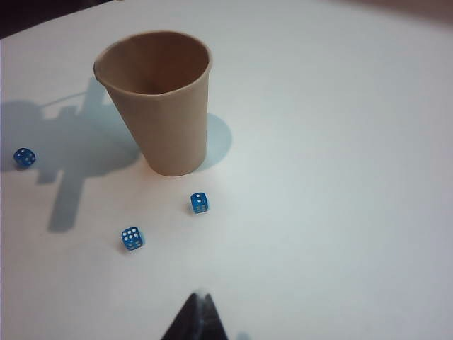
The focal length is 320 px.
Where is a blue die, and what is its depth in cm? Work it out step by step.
Pixel: (199, 200)
Edges: (197, 193), (201, 212)
Span in the image = sqrt((201 - 197)**2 + (212 - 193)**2) = 19 px
True span ~ 1.5 cm
Depth = focal length * true span / span in the image = 320 * 1.5 / 19 = 25.3 cm
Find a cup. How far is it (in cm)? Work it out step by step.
Pixel: (153, 74)
Edges: (134, 35), (205, 151)
Span in the image = sqrt((205 - 134)**2 + (151 - 35)**2) = 136 px
True span ~ 10.2 cm
Depth = focal length * true span / span in the image = 320 * 10.2 / 136 = 24.0 cm
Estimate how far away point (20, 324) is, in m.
0.203
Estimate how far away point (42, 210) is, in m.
0.256
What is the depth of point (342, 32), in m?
0.396
